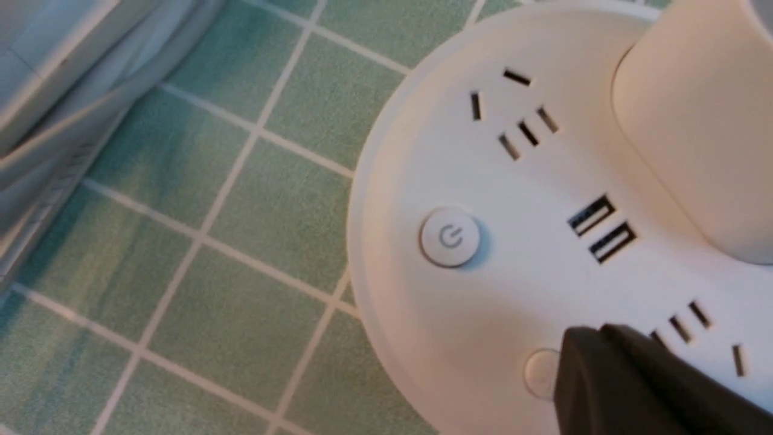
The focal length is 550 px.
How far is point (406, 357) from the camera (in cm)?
14.2
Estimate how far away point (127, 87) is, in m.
0.170
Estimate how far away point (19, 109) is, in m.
0.155
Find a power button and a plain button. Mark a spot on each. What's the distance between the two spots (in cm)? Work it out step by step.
Power button: at (450, 237), depth ≈ 14.1 cm
Plain button: at (539, 371), depth ≈ 13.7 cm
Gap across the image ≈ 4.0 cm
Depth gap = 14.1 - 13.7 = 0.4 cm
Distance = √(gap across the image² + depth gap²) = √(4.0² + 0.4²) = 4.0 cm
